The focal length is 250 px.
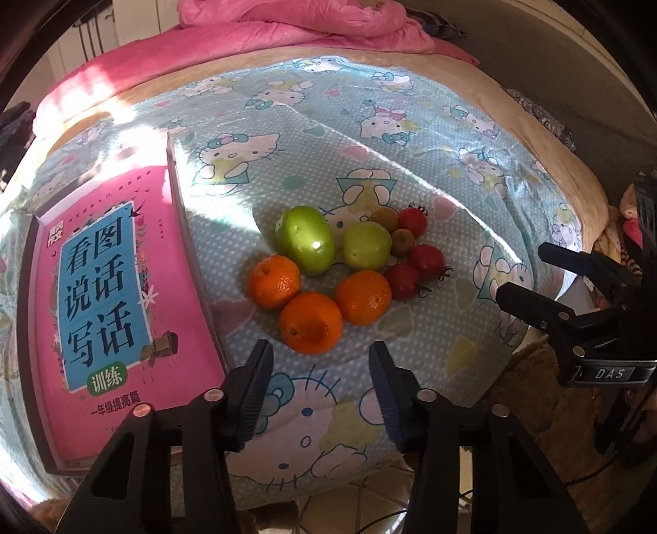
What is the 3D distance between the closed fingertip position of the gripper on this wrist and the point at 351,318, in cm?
4.2

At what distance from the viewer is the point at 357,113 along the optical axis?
0.997ft

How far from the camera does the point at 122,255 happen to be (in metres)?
0.170

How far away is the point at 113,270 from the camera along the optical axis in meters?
0.163

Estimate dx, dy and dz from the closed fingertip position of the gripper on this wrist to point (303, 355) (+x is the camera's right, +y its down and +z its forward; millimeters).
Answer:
(-13, 16, 38)

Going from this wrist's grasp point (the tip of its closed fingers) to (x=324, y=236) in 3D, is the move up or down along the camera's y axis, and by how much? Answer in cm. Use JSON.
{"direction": "up", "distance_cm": 6.6}

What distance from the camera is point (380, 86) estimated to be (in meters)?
0.365

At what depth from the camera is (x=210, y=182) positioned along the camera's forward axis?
0.723ft

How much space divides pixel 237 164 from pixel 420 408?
26.3 centimetres

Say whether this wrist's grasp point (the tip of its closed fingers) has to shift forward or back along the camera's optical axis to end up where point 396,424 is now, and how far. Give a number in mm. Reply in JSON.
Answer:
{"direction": "back", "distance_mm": 61}

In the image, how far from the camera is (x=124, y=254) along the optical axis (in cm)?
17.1

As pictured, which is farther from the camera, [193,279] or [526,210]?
[526,210]

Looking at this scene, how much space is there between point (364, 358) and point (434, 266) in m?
0.090

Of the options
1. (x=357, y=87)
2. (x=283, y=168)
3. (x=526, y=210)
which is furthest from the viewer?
(x=357, y=87)

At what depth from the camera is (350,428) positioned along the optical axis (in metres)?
0.152

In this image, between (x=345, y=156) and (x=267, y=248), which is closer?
(x=267, y=248)

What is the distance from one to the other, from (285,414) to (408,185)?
24.2 centimetres

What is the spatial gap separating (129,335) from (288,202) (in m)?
0.175

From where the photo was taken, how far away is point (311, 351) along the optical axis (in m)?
0.154

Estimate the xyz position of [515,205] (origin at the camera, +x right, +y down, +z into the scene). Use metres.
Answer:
(0.253, -0.100, 0.254)

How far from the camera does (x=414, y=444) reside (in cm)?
6.2

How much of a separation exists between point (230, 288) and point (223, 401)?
0.394ft

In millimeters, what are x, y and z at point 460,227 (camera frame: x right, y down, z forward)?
(136, -53, 221)

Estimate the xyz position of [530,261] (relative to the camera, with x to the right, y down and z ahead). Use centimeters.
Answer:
(24.5, -2.4, 22.6)

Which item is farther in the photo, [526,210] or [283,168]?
[526,210]

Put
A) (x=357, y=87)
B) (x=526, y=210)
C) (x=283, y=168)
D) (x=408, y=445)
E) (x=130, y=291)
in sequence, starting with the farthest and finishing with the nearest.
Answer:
(x=357, y=87)
(x=526, y=210)
(x=283, y=168)
(x=130, y=291)
(x=408, y=445)

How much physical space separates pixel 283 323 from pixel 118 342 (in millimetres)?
134
